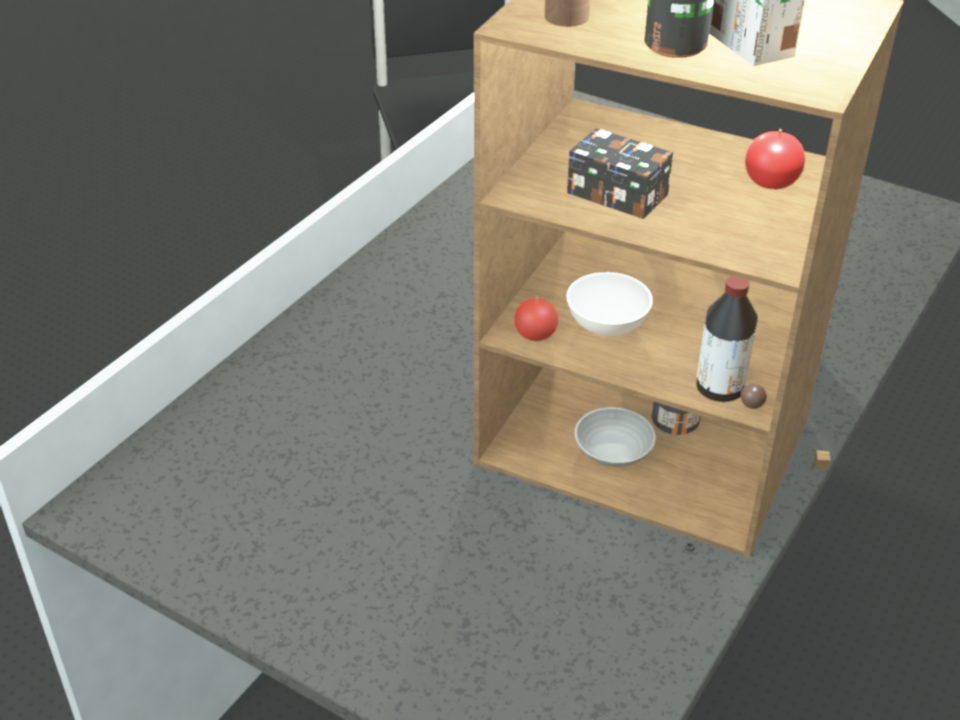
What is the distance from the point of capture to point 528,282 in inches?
74.66

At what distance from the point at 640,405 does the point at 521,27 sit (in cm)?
74.2

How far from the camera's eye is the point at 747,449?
6.420 feet

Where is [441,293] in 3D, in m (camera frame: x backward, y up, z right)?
(-2.279, 0.121, -0.070)

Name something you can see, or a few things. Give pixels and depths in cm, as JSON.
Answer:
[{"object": "bowl", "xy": [609, 303], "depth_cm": 184.2}, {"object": "ball", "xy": [753, 396], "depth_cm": 165.7}]

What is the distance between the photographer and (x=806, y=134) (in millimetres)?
4376

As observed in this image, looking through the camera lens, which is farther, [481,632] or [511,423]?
[511,423]

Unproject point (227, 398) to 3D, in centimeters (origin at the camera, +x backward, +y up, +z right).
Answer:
(-205.7, -6.3, -41.3)

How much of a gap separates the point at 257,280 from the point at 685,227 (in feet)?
2.755

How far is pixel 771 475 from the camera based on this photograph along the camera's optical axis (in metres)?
1.752

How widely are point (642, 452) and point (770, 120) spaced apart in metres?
2.815

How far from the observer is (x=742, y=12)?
4.641 feet

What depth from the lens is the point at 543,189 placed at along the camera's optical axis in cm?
166.1

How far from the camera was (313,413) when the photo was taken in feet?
6.658

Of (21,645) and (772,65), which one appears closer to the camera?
(772,65)

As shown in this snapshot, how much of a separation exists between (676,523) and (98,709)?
107.1cm

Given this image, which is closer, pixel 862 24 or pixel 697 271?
pixel 862 24

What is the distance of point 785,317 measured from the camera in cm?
183.3
